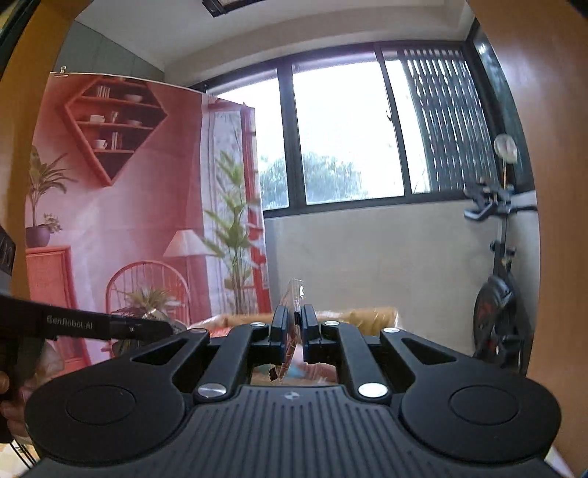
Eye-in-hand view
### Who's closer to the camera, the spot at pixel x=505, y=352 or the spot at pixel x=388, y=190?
spot at pixel x=505, y=352

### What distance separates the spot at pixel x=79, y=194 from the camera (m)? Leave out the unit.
0.8

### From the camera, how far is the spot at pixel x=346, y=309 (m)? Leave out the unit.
1.6

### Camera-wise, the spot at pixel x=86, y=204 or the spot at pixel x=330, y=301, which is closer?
spot at pixel x=86, y=204

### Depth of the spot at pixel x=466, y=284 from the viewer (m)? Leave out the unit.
1.4

